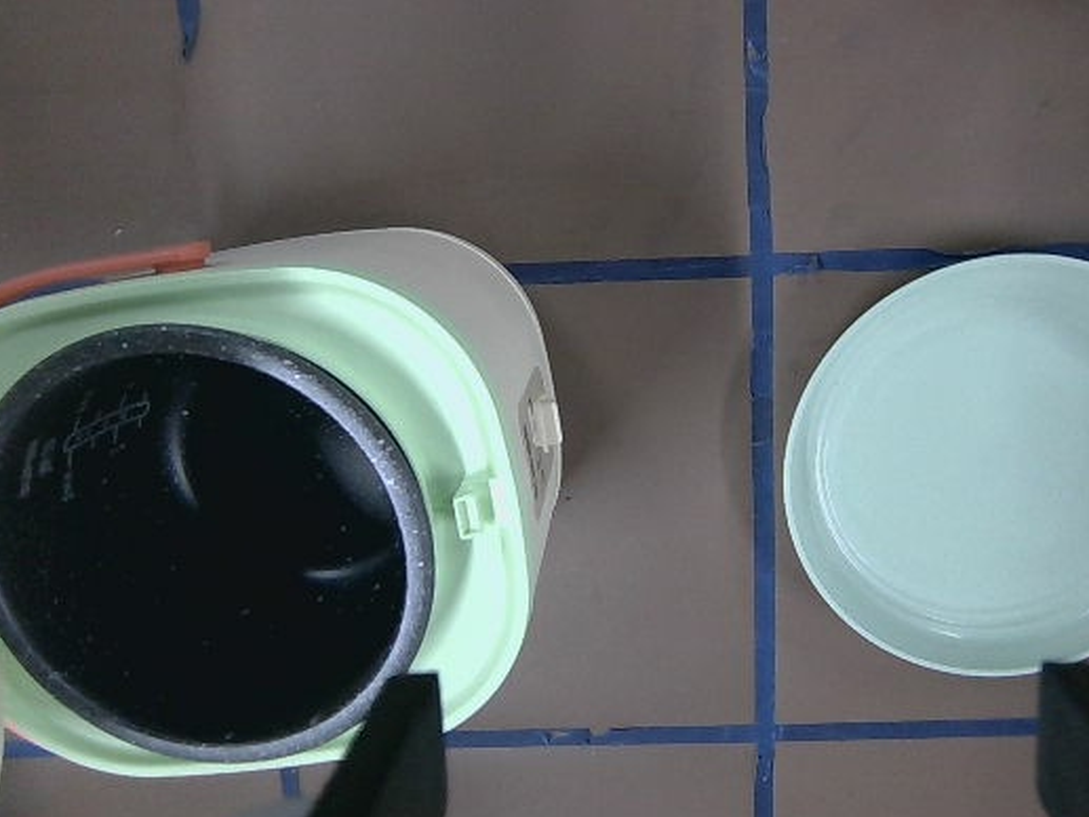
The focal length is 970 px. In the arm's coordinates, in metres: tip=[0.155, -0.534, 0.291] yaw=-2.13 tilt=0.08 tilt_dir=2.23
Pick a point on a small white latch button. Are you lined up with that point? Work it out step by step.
Small white latch button: pixel (540, 426)
Spot straight below the gripper: (707, 352)
Error right in the image ≈ -0.063 m
Error up in the image ≈ -0.007 m
Image right, in the arm's axes = (cos(yaw), sin(yaw)) = (cos(-2.13), sin(-2.13)) = (-0.531, -0.848)
Image up, in the arm's axes = (-sin(yaw), cos(yaw)) = (0.848, -0.531)
Move = error right × image right + error up × image up = -0.063 × (-0.531, -0.848) + (-0.007) × (0.848, -0.531) = (0.028, 0.057) m
Goal = tip + move = (0.155, -0.534) + (0.028, 0.057) = (0.183, -0.477) m
Length of the move = √(0.028² + 0.057²) = 0.064 m
Lined up (within 0.02 m)? 0.064 ≥ 0.02, so no
